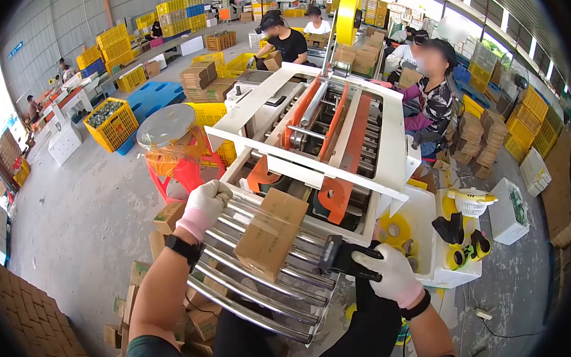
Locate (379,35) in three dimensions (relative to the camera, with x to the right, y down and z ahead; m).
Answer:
(1.789, -2.637, 2.759)

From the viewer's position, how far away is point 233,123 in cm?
54.0

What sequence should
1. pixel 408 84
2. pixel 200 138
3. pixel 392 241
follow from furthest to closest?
pixel 408 84 → pixel 200 138 → pixel 392 241

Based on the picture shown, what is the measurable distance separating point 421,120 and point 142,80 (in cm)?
413.7

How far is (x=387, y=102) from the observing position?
0.641 m

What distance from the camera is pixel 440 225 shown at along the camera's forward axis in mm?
789

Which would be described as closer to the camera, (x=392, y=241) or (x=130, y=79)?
(x=392, y=241)

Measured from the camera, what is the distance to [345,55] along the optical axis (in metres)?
1.543

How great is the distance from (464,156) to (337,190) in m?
1.983

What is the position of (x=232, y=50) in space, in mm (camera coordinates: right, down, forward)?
(-1060, -2585, 3403)

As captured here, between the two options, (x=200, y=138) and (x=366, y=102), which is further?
(x=200, y=138)

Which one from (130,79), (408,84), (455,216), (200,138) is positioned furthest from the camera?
(130,79)

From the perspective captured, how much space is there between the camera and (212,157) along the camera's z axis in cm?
127.6

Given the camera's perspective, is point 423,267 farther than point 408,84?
No

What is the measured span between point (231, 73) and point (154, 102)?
1002 mm

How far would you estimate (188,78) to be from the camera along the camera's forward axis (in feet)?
4.812

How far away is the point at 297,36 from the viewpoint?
6.521 feet

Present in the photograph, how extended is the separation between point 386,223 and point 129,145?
7.408 feet

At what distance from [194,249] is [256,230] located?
15.6 centimetres

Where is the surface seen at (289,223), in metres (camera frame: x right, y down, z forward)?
(0.009, 0.097, 0.432)

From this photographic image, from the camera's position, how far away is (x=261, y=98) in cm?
62.1

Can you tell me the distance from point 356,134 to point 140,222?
1.438m

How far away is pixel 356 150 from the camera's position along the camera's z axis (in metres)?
0.675
